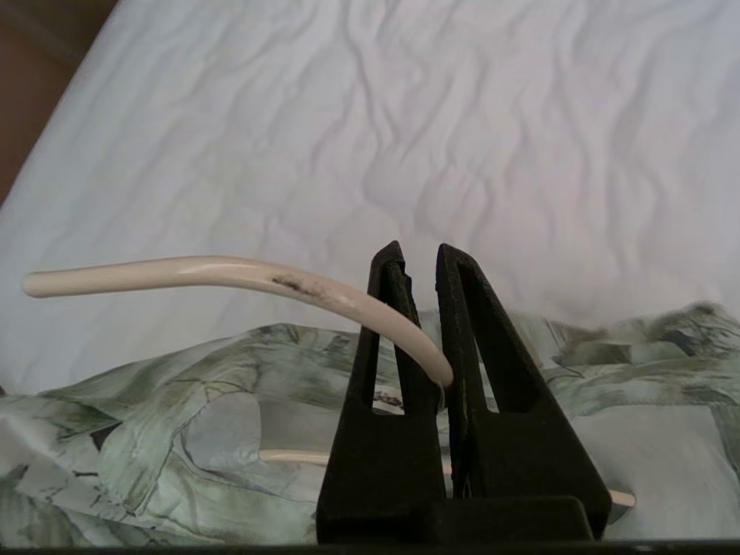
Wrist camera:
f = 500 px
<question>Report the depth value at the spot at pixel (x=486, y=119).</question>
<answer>Maybe 0.469 metres.</answer>
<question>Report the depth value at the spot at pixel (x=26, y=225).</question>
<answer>Maybe 0.656 metres.</answer>
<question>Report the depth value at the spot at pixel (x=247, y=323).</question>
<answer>Maybe 0.501 metres.</answer>
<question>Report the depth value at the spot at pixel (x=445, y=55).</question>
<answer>Maybe 0.498 metres.</answer>
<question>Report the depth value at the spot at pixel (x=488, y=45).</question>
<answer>Maybe 0.482 metres.</answer>
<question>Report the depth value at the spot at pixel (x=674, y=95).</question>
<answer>Maybe 0.410 metres.</answer>
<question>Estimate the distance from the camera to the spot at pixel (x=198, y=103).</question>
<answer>Around 0.601 metres.</answer>
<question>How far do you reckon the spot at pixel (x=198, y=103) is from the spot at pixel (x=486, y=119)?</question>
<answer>I'd say 0.348 metres.</answer>
